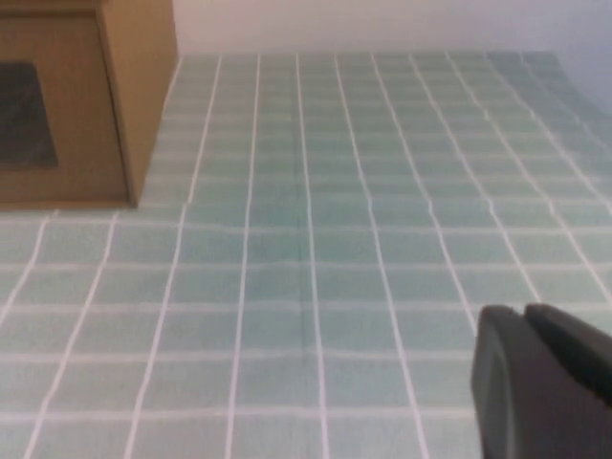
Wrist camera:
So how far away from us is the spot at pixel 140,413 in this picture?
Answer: 29.7 cm, roughly.
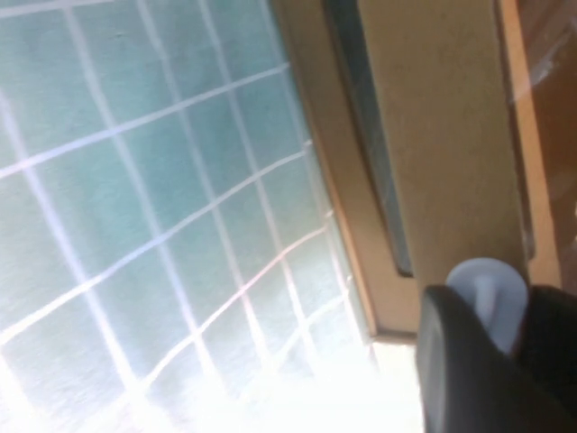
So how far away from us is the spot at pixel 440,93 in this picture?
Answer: 10.6 cm, roughly.
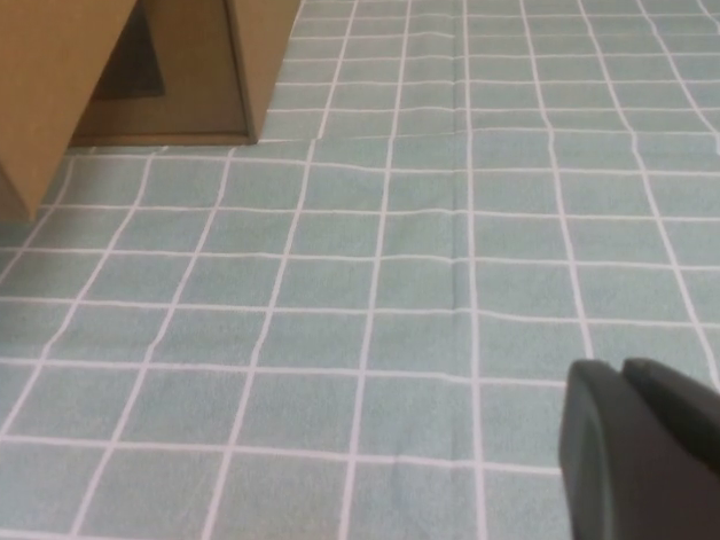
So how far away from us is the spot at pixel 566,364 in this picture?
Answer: 29.2 cm, roughly.
